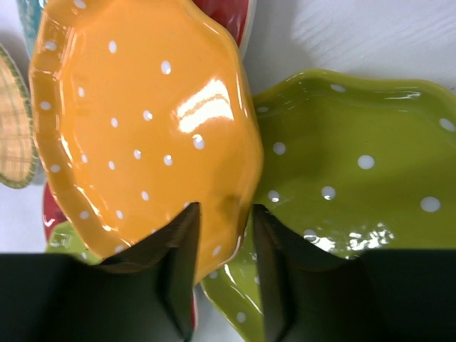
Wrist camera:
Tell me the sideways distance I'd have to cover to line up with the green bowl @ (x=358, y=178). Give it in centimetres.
It's 6.9 cm to the right.

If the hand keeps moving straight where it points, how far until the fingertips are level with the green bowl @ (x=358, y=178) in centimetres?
The green bowl @ (x=358, y=178): 1.0 cm.

